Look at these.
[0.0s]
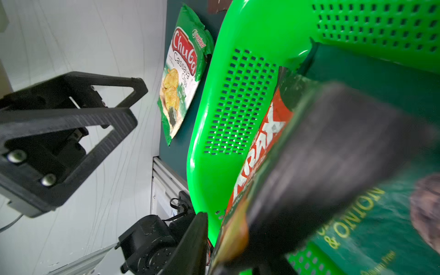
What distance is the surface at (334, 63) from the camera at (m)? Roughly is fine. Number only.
0.15

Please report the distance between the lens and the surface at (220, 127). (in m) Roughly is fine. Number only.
0.21

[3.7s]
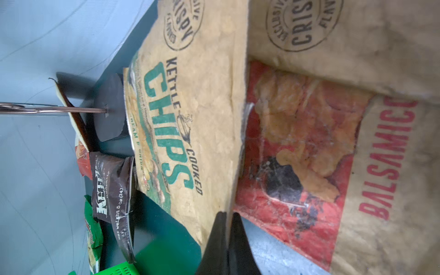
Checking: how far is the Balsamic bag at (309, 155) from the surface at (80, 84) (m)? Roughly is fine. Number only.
0.64

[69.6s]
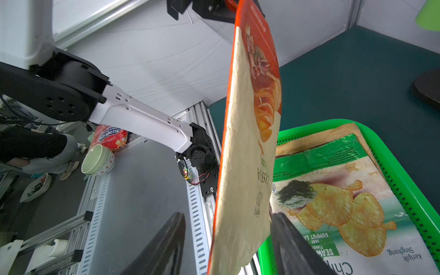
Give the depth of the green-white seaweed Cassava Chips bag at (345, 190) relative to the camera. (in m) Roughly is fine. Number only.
0.26

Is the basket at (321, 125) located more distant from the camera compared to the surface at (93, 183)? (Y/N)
N.

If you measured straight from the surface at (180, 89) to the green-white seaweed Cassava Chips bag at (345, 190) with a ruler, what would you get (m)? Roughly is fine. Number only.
0.62

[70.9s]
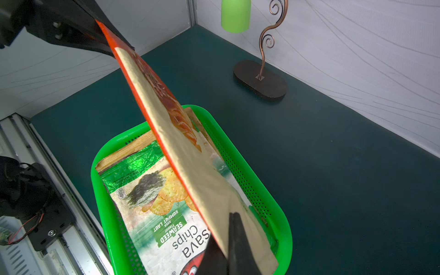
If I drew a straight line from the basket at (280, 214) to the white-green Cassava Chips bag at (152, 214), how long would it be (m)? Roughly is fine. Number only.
0.23

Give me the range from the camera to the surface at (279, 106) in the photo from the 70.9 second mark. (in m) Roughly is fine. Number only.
0.55

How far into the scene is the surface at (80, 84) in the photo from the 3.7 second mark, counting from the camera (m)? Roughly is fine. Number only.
0.47

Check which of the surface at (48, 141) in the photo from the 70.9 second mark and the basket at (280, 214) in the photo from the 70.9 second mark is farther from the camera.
surface at (48, 141) in the photo from the 70.9 second mark

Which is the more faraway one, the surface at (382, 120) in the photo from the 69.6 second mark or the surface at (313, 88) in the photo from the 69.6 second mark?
surface at (313, 88) in the photo from the 69.6 second mark

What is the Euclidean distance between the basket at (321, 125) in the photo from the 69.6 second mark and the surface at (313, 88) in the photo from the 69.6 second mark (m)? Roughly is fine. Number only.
0.26

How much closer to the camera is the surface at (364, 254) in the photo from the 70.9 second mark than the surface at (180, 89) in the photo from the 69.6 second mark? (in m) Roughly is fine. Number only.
0.32

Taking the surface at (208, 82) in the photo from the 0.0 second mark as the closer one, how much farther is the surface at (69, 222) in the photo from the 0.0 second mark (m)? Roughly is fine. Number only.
0.27

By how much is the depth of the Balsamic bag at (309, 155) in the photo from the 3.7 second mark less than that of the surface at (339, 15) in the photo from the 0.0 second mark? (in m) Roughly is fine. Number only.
0.03

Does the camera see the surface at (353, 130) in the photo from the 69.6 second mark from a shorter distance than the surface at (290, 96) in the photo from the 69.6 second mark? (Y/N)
Y.

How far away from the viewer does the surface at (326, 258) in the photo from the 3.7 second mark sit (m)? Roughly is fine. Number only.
0.10

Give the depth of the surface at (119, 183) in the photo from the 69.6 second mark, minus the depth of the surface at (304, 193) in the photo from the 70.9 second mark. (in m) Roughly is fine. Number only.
0.21

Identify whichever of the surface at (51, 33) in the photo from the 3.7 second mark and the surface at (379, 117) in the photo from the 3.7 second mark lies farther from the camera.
surface at (51, 33) in the photo from the 3.7 second mark

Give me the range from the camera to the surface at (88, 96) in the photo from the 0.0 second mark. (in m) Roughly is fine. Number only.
0.18

